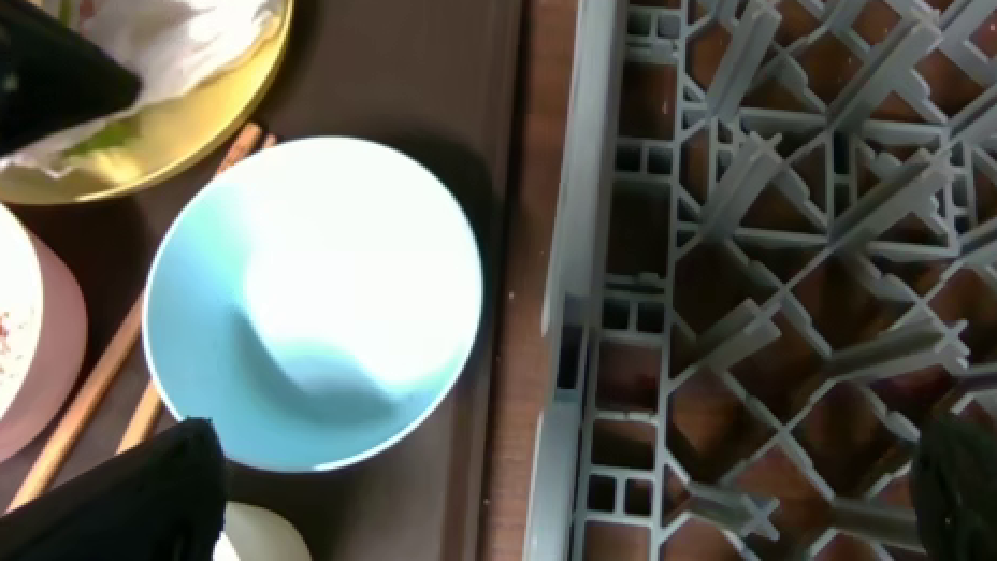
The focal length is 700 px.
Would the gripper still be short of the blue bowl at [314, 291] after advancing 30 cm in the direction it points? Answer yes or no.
no
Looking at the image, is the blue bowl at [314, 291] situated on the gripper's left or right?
For the blue bowl at [314, 291], it's left.
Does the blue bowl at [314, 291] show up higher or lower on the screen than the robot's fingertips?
In the picture, the blue bowl at [314, 291] appears higher than the robot's fingertips.
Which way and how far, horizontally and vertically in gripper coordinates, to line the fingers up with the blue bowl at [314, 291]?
The gripper should go 10.0 cm left and 7.3 cm down.
